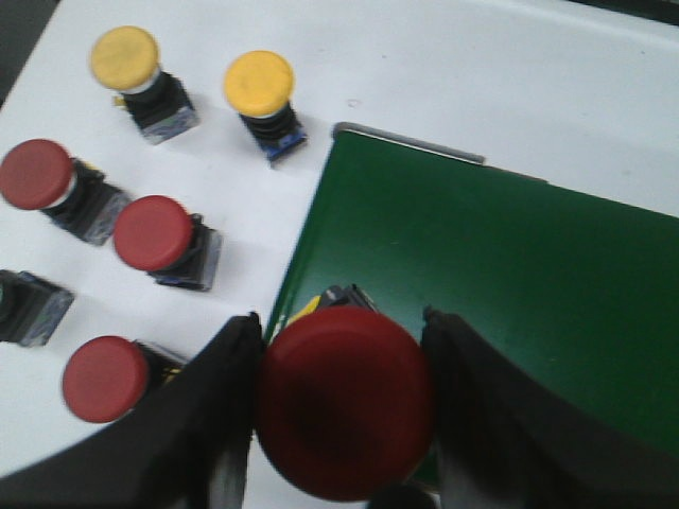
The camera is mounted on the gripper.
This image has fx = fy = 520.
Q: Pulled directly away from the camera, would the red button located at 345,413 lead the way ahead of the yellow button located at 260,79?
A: no
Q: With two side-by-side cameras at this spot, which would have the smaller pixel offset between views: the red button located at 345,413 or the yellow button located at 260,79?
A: the yellow button
